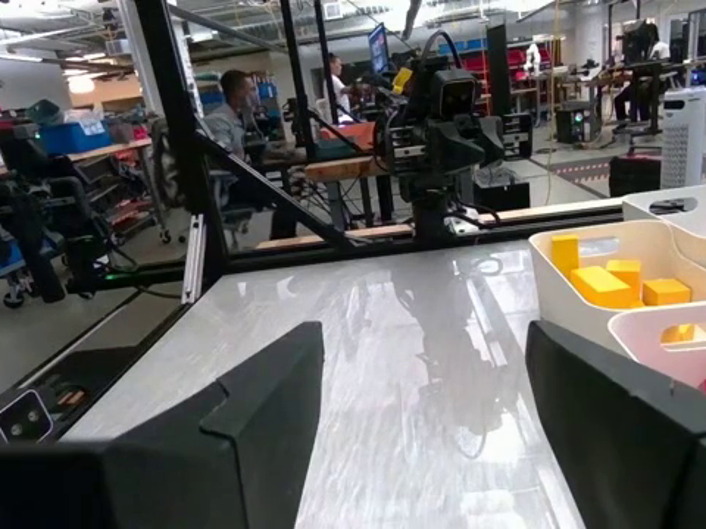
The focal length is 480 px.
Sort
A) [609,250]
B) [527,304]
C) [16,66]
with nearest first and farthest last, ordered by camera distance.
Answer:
[609,250] < [527,304] < [16,66]

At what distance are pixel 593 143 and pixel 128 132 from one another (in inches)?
147.31

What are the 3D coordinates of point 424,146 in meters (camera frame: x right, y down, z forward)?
(0.086, -0.142, 0.570)

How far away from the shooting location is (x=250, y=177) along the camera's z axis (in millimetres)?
773

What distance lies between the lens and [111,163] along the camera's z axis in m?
3.51

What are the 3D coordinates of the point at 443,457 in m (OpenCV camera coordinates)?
(0.067, 0.142, 0.348)

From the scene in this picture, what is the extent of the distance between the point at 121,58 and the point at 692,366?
5.45m

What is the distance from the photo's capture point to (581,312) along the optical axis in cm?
33.7

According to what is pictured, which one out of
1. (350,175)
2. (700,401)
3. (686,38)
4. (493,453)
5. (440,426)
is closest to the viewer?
(700,401)

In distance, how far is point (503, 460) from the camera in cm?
33.3

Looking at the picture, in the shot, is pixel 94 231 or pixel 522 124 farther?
pixel 94 231

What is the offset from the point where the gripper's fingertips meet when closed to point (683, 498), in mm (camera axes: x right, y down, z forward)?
(25, 11, -51)

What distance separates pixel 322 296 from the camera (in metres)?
0.69

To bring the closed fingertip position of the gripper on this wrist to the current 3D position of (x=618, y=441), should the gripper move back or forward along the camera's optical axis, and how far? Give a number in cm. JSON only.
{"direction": "back", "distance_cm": 3.8}

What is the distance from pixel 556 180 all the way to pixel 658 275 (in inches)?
117.74

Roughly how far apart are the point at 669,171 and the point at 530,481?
6.546 feet

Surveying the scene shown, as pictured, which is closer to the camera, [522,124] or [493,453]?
[493,453]

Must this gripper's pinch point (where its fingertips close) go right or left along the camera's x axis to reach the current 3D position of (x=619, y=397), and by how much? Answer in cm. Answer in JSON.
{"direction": "right", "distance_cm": 2.4}

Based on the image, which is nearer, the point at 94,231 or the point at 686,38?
the point at 94,231

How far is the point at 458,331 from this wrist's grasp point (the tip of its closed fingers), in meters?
0.44

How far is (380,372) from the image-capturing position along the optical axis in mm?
477

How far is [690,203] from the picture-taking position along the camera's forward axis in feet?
1.88

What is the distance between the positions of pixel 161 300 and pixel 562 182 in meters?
2.94

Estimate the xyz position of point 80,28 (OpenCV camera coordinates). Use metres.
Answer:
(-2.551, -2.212, 4.583)

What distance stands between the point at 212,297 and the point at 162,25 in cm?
40.1

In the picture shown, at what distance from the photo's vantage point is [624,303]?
0.42 m

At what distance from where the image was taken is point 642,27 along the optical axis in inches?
143.38
